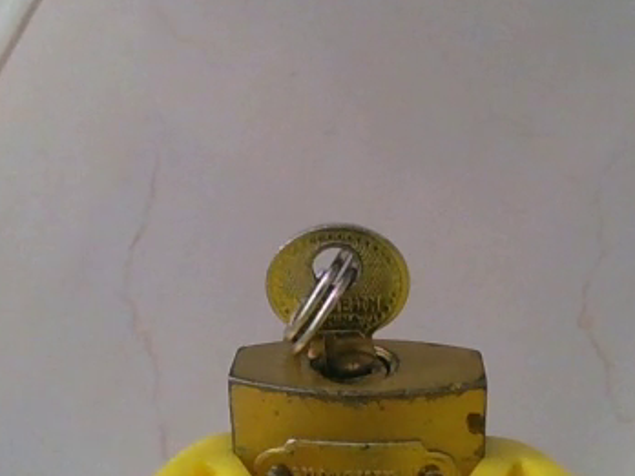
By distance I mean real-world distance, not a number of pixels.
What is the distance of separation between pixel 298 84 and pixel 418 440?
24.8 centimetres

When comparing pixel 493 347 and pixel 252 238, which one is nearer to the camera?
pixel 493 347

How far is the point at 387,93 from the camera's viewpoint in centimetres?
27.8

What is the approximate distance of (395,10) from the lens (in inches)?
11.53

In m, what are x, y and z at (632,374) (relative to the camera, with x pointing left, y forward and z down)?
(-0.084, 0.188, 0.037)

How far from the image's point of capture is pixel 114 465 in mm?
291

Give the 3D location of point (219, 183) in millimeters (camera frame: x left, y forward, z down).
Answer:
(43, 317, -24)

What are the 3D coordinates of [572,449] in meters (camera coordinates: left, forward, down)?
(-0.068, 0.190, 0.057)

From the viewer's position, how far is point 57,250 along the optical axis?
0.373 m

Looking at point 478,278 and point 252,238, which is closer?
point 478,278

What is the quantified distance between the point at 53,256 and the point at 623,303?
28.3cm

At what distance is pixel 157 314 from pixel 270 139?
89 millimetres

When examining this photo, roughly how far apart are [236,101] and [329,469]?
0.270m

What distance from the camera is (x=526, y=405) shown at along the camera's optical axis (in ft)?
0.662

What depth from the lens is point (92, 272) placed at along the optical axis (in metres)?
0.349

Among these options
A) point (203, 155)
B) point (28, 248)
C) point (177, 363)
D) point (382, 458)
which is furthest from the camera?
point (28, 248)

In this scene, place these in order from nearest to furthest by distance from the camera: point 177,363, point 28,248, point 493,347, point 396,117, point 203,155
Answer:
point 493,347 < point 396,117 < point 177,363 < point 203,155 < point 28,248

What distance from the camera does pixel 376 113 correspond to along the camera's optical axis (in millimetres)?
277

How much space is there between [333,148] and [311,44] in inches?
2.33

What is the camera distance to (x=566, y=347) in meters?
0.201

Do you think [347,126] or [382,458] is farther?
[347,126]

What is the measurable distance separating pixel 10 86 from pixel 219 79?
0.204 metres

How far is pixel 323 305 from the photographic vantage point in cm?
8.6
